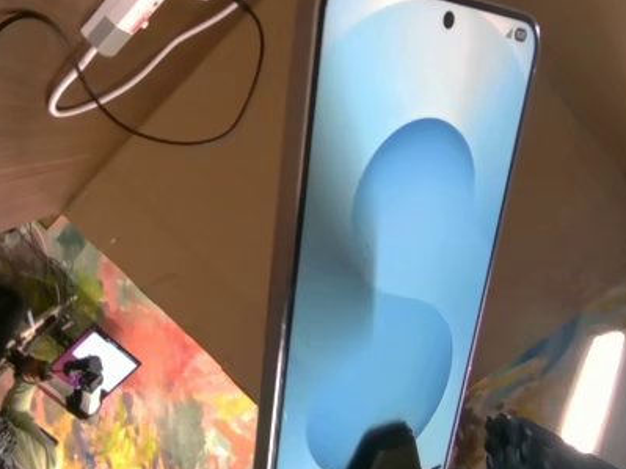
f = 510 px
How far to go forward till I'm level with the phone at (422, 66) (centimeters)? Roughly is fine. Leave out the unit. 5
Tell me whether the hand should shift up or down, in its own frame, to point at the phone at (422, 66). up
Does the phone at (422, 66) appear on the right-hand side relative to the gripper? Yes.
